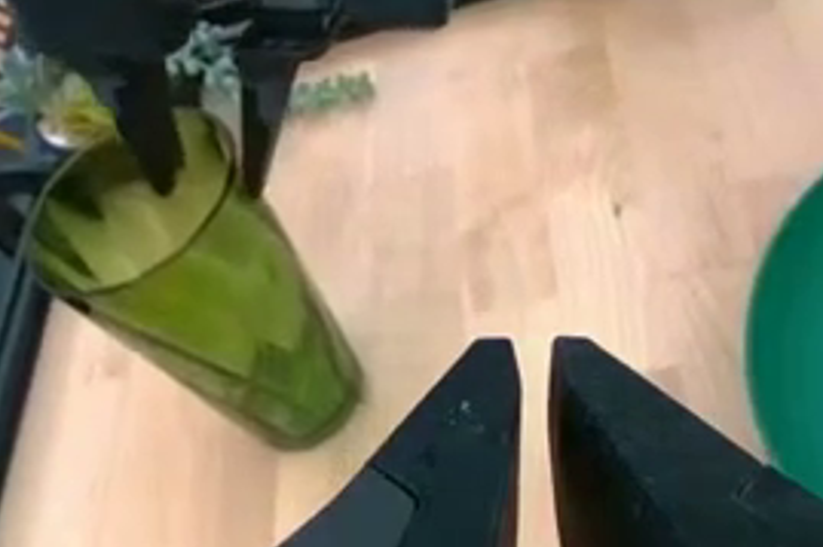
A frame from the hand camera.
the cup at (172, 264) how wide
(Unit: cm)
=> 7.4 cm
Quick question, how long is the cup at (172, 264) in cm?
=> 16.9 cm
How far is the cup at (172, 264) from me, looking through this camera in cm?
=> 34.8 cm
